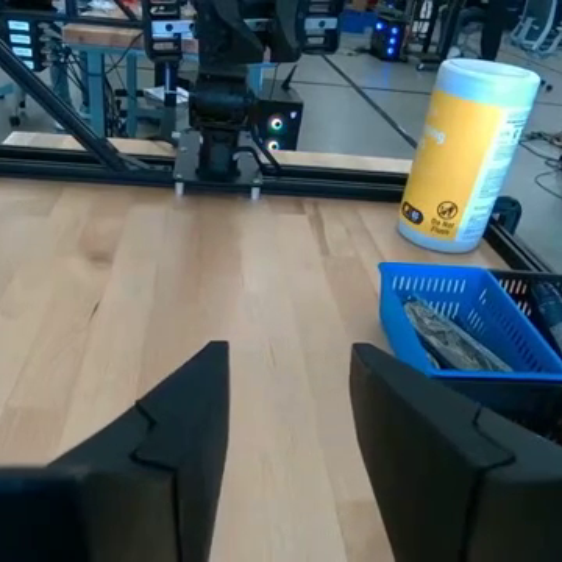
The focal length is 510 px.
1. sideways move needed to align with the blue bin at (459,289)?
(A) 0.202 m to the right
(B) 0.202 m to the left
A
2. For this image, determine the depth of the blue bin at (459,289).
(A) 0.750 m
(B) 0.338 m
(C) 0.503 m
(D) 0.227 m
C
